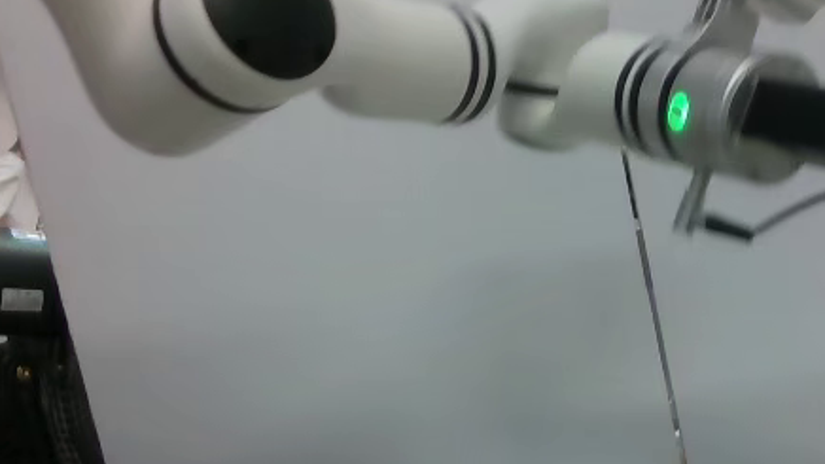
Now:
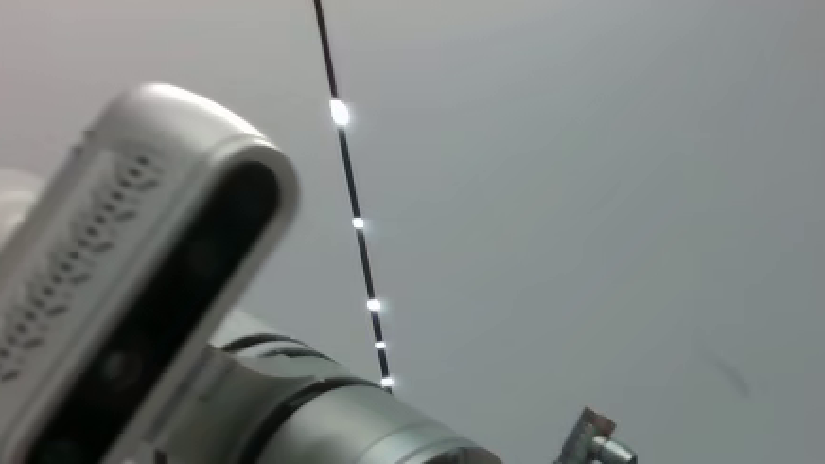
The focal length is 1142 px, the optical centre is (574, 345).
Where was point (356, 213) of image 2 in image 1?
out of view
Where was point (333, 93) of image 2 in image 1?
out of view
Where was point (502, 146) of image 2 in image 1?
out of view
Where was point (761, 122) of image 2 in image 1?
out of view
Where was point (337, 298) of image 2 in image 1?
out of view
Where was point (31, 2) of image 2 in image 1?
out of view
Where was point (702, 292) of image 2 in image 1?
out of view
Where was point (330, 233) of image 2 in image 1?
out of view
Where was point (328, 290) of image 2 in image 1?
out of view
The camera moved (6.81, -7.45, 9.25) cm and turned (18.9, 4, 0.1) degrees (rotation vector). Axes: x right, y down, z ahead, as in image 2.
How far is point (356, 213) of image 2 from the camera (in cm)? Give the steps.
Match in image 1: out of view, so can't triangulate
Depth ≈ 77.4 cm
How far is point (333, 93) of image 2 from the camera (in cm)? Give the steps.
Match in image 1: out of view, so can't triangulate
Depth ≈ 78.1 cm
